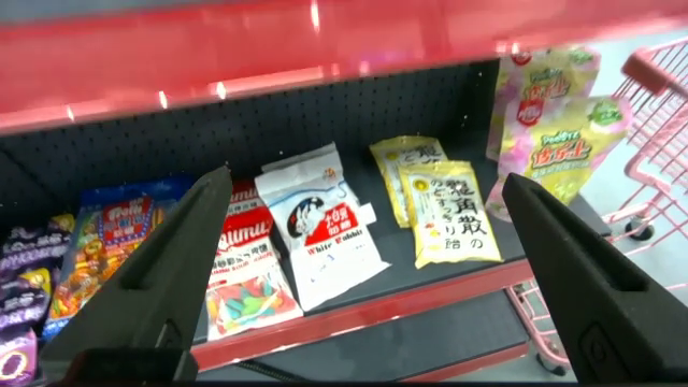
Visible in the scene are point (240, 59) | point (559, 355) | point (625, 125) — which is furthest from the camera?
point (559, 355)

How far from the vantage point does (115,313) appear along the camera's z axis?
70 mm

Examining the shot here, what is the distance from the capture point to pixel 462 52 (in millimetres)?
184

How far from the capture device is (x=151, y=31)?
15.3 centimetres

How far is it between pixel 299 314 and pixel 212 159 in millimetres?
300

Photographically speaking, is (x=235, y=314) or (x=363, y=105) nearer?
(x=235, y=314)

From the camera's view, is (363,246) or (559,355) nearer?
(363,246)

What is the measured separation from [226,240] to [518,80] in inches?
20.61

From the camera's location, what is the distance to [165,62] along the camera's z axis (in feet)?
0.520

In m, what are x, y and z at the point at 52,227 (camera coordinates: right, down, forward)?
(-0.457, 0.040, 0.550)

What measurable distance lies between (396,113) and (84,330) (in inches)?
24.02

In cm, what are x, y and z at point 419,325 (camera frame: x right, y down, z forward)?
(19.1, 30.7, 86.9)

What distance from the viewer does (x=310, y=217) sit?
1.722 feet

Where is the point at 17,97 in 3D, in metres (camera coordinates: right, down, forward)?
(-0.141, -0.045, 0.152)

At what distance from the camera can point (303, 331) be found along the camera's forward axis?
49.1cm

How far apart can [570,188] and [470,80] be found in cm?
24.4

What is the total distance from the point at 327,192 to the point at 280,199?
73 millimetres

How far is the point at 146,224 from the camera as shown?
0.532 meters

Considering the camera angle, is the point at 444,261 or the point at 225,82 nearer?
the point at 225,82

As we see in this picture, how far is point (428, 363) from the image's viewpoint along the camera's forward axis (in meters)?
0.821

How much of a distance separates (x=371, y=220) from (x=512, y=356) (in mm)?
595

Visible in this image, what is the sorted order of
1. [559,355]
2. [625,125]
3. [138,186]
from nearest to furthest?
[625,125], [138,186], [559,355]

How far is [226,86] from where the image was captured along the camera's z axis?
6.53 inches
